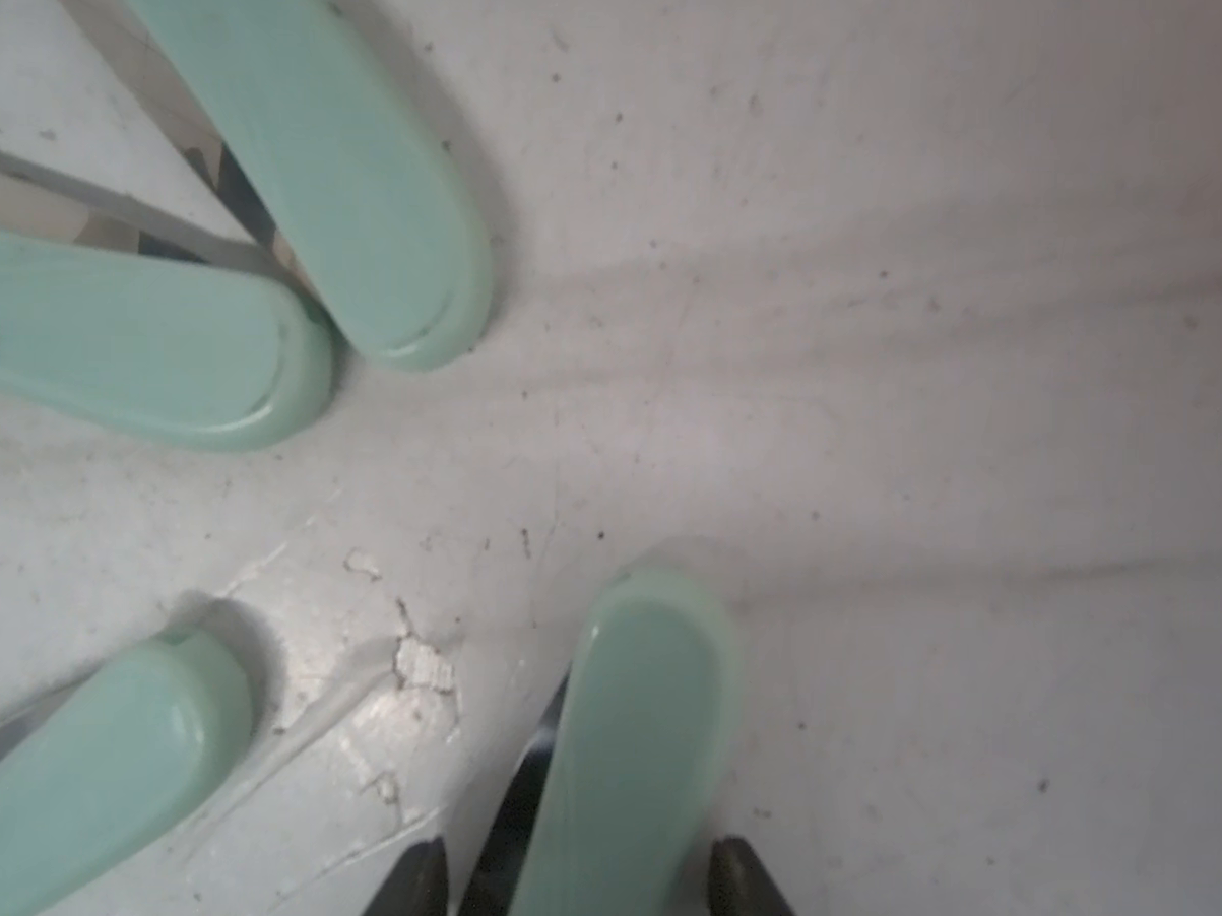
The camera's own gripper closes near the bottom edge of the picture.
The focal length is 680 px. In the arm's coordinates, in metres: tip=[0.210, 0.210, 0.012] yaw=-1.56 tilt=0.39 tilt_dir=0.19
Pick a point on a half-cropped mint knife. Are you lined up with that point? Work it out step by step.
Half-cropped mint knife: pixel (646, 704)
Going straight down, the gripper lands at: (581, 878)
Error right in the image ≈ 0.008 m
Error up in the image ≈ 0.025 m
Image right, in the arm's axes = (cos(yaw), sin(yaw)) = (cos(-1.56), sin(-1.56)) = (0.011, -1.000)
Image up, in the arm's axes = (-sin(yaw), cos(yaw)) = (1.000, 0.011)
Move = error right * image right + error up * image up = 0.008 * (0.011, -1.000) + 0.025 * (1.000, 0.011) = (0.025, -0.008) m
New position = tip + move = (0.210, 0.210) + (0.025, -0.008) = (0.235, 0.202) m
Length of the move = sqrt(0.025^2 + (-0.008)^2) = 0.026 m
Lined up (within 0.02 m)? 0.026 >= 0.02, so no
